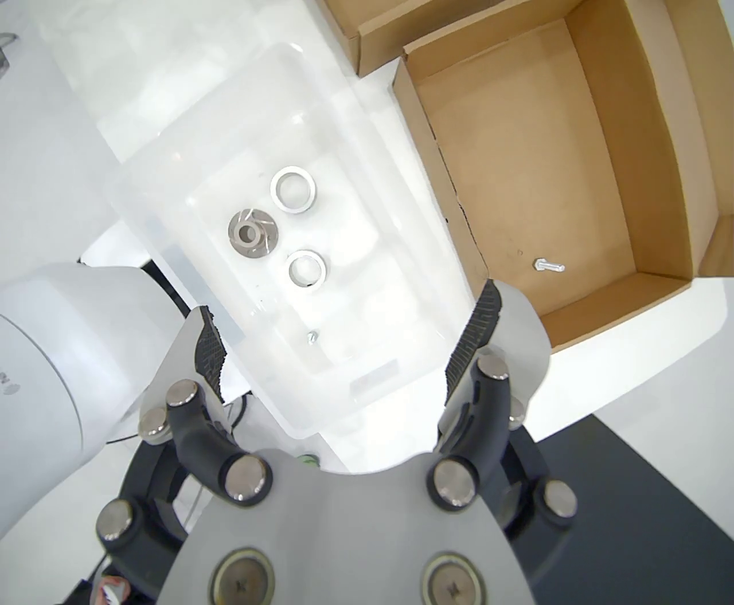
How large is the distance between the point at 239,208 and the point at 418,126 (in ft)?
0.691

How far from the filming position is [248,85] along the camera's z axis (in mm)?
209

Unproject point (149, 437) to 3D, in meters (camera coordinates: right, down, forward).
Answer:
(-0.056, 0.039, 0.074)

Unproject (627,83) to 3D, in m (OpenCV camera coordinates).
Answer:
(0.273, -0.209, 0.236)

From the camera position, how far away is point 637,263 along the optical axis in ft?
1.026

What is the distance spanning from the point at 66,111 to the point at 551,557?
1.422 meters

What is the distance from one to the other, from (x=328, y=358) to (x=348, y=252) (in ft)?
0.461

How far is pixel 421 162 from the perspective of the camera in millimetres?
299

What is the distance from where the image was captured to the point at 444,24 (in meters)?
0.250

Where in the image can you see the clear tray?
(367, 172)

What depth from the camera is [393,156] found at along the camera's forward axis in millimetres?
299

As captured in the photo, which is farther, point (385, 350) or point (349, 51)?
point (385, 350)

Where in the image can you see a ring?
[292,189]

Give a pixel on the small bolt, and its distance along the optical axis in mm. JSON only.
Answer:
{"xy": [312, 338], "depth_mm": 352}

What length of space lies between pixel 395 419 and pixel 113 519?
36.7 centimetres

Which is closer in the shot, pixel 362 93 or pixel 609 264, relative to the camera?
pixel 362 93

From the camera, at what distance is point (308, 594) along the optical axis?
43 millimetres

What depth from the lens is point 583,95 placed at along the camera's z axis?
0.904 ft

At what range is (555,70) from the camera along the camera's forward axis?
0.271 m

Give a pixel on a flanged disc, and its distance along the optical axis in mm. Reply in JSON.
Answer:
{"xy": [250, 234], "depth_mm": 310}

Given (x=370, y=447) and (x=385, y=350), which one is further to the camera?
(x=370, y=447)
